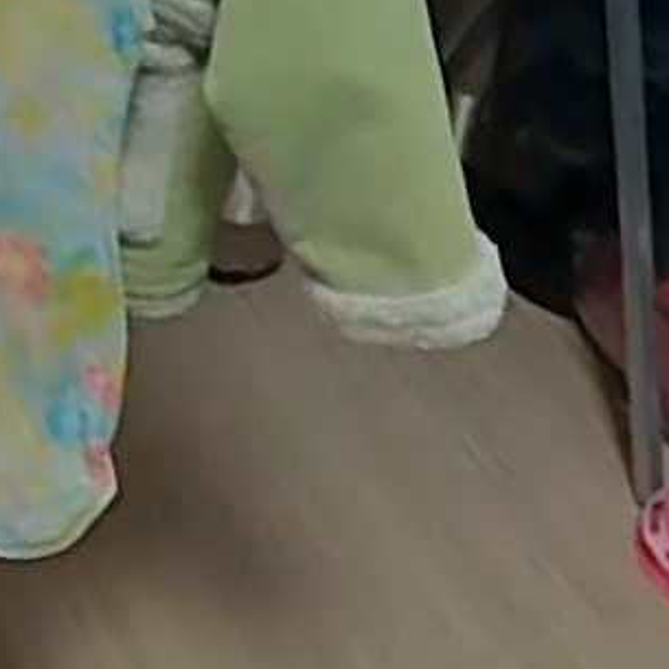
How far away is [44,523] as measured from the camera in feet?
3.022

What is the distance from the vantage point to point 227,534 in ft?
5.567

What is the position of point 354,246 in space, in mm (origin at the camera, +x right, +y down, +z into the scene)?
(10, -45, 809)

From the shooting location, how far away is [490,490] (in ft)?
6.523

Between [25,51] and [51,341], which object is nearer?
[25,51]

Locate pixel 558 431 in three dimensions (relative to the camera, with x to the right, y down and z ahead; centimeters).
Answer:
(29.5, 12.7, 212.1)

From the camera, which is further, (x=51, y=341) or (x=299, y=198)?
(x=51, y=341)

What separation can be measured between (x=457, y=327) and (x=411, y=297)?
0.097ft

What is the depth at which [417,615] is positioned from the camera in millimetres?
1748

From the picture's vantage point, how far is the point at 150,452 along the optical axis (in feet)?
5.550

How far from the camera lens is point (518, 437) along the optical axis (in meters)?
2.078

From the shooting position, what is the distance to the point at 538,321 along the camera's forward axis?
7.080ft

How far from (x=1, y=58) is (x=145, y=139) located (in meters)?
0.101

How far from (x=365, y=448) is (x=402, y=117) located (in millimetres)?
1168

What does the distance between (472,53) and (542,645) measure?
69.3 centimetres

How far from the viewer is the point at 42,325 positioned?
86.5 cm

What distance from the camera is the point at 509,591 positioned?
5.955 feet

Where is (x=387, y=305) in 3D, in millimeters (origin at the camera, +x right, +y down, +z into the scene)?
(26, -15, 801)

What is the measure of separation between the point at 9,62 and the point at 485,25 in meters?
1.189

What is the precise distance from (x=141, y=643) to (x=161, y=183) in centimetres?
88.1
